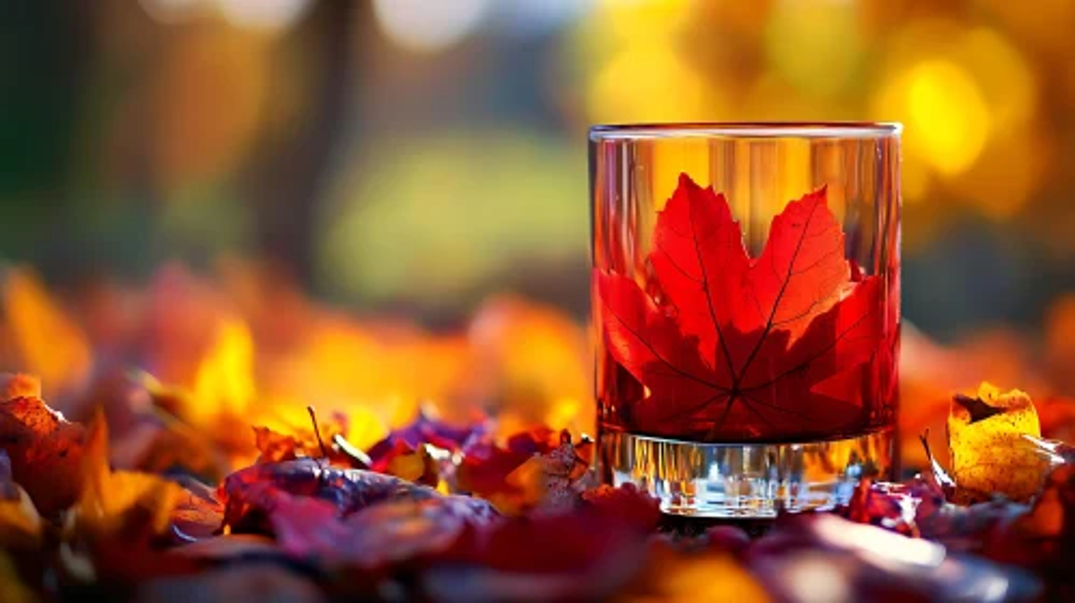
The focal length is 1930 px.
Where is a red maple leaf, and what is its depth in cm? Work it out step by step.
Position in the image: (744, 324)
Edges: (599, 306), (880, 339)
Span in the image = √((880 - 599)² + (339 - 306)²) = 283 px
Physical span ≈ 7.3 cm
Depth = focal length · physical span / span in the image = 1930 · 7.3 / 283 = 49.8 cm
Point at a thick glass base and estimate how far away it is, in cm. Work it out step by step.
Position in the image: (744, 472)
Edges: (602, 472), (892, 472)
Span in the image = 892 - 602 = 290 px
Physical span ≈ 7.7 cm
Depth = focal length · physical span / span in the image = 1930 · 7.7 / 290 = 51.2 cm
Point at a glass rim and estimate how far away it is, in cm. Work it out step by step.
Position in the image: (748, 130)
Edges: (591, 132), (901, 128)
Span in the image = √((901 - 591)² + (132 - 128)²) = 310 px
Physical span ≈ 8.2 cm
Depth = focal length · physical span / span in the image = 1930 · 8.2 / 310 = 51.1 cm
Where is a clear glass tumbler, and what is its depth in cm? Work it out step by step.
Position in the image: (746, 313)
Edges: (746, 123), (746, 515)
Span in the image = 515 - 123 = 392 px
Physical span ≈ 10.3 cm
Depth = focal length · physical span / span in the image = 1930 · 10.3 / 392 = 50.7 cm
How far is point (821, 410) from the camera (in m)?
0.51
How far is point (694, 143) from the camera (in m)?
0.51
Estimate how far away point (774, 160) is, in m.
0.51
